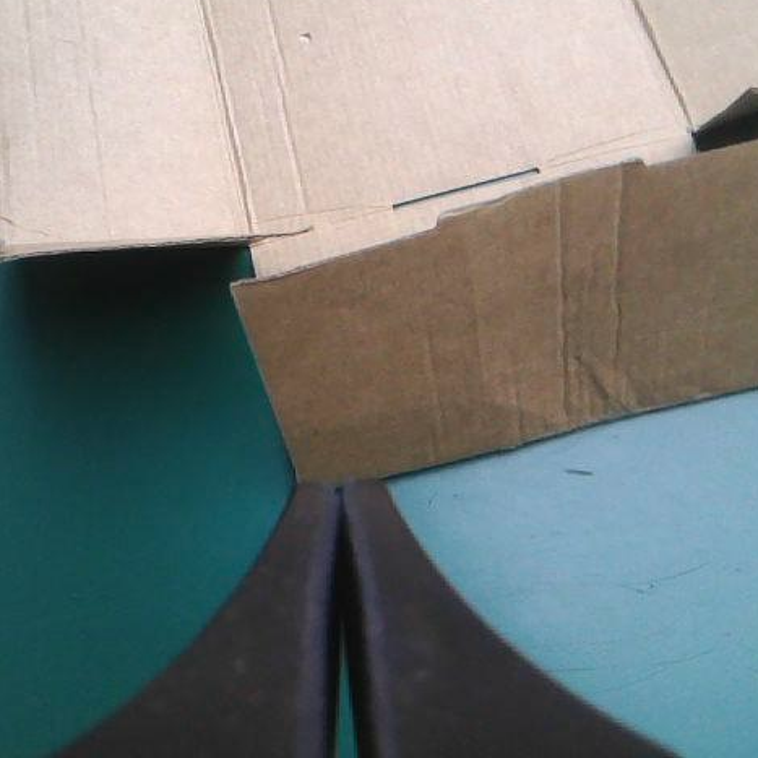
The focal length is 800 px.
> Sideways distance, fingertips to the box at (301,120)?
left by 0.011 m
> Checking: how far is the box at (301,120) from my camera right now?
0.334 m
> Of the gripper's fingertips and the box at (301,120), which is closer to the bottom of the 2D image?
the gripper's fingertips
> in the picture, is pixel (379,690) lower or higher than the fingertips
lower
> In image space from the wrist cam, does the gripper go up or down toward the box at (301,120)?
up
